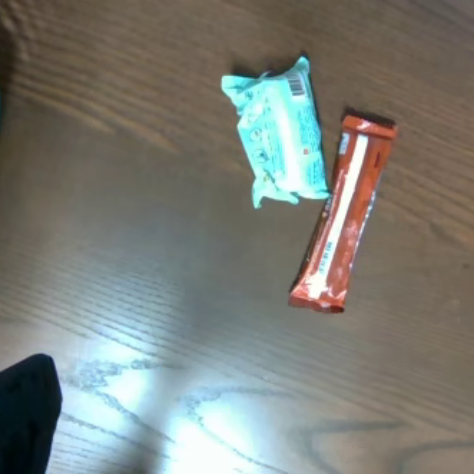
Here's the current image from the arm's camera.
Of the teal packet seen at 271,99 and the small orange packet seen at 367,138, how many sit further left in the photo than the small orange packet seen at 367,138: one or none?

one

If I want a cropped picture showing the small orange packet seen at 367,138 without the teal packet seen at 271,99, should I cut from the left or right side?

left

